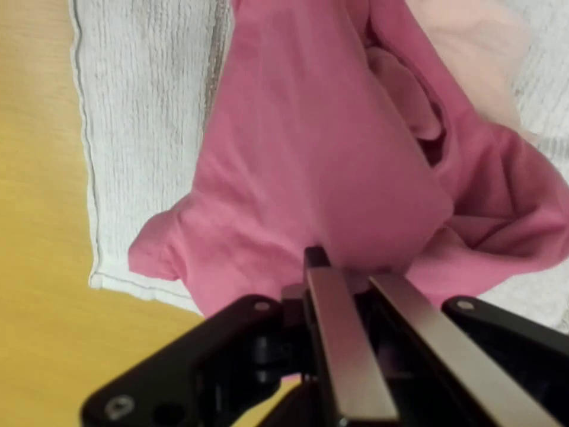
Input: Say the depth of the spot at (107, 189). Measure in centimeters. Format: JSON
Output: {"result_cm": 37.7}
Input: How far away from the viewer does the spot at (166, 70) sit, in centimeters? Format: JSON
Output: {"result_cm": 31.9}
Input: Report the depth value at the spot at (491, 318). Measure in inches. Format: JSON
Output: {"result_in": 4.7}
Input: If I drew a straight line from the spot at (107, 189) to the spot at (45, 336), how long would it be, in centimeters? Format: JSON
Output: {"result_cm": 22.5}
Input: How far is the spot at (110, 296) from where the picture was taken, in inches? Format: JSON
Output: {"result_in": 17.1}
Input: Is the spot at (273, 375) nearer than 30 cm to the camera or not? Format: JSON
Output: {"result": true}
